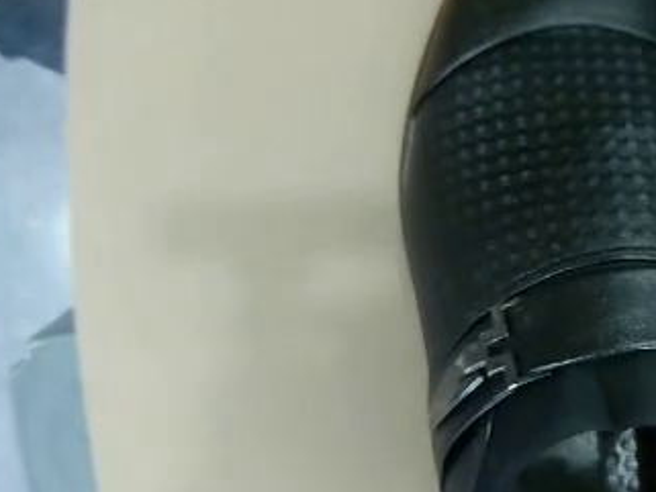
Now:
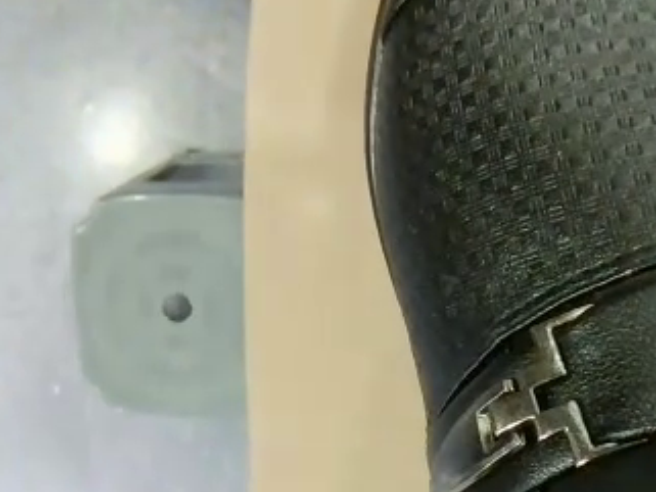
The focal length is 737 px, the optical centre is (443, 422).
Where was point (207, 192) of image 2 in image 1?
hidden
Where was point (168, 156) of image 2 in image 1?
hidden
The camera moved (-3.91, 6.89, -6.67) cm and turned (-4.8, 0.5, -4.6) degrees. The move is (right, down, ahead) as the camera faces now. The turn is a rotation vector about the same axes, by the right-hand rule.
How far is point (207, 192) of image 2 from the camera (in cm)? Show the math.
In image 1: hidden, so can't triangulate
Depth by eye ≈ 76.1 cm
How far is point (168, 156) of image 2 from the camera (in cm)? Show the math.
In image 1: hidden, so can't triangulate
Depth by eye ≈ 108.7 cm
